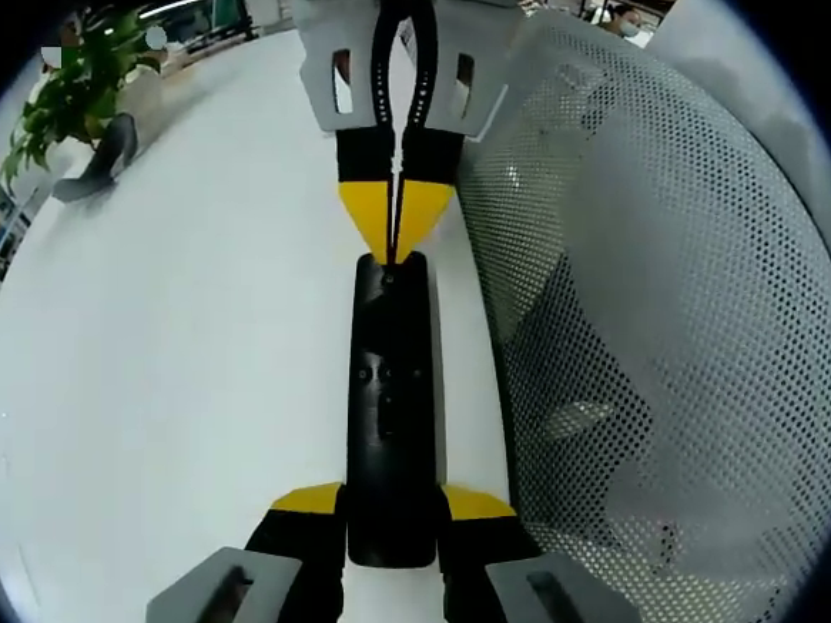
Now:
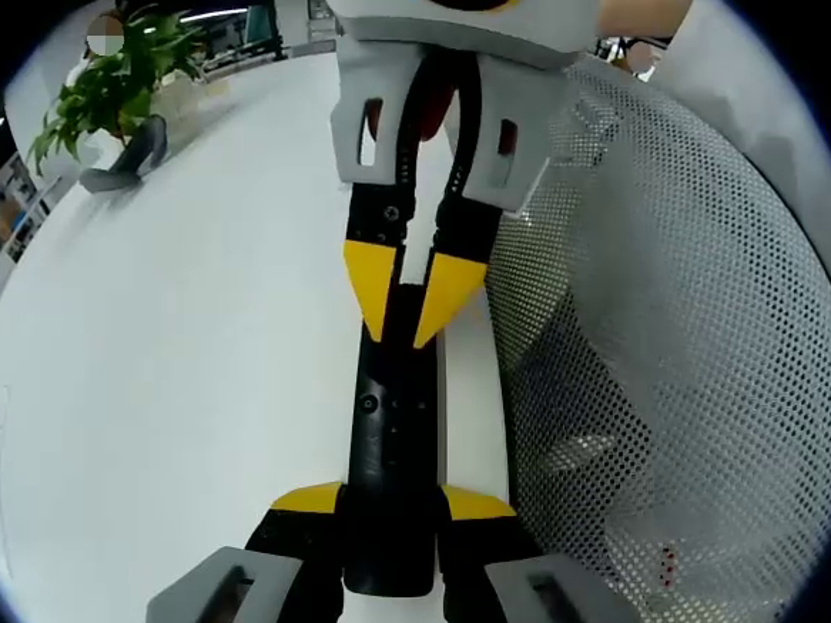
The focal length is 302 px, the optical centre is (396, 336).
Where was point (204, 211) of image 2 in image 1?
[178, 205]
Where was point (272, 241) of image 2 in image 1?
[249, 230]
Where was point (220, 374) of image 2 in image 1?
[207, 378]
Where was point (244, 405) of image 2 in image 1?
[234, 409]
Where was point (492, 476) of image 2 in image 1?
[491, 472]
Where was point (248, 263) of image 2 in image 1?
[226, 256]
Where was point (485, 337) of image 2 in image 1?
[479, 318]
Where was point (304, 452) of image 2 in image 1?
[299, 453]
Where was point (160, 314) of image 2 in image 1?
[143, 320]
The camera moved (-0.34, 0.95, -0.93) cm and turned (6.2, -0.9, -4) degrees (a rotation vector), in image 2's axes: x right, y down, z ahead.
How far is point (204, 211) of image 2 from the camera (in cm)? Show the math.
Same point in image 1: (178, 205)
Lens distortion: too large to triangulate
Depth by eye ≈ 22.5 cm
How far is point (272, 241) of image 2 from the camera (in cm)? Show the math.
Same point in image 1: (249, 230)
Lens distortion: too large to triangulate
Depth by eye ≈ 19.8 cm
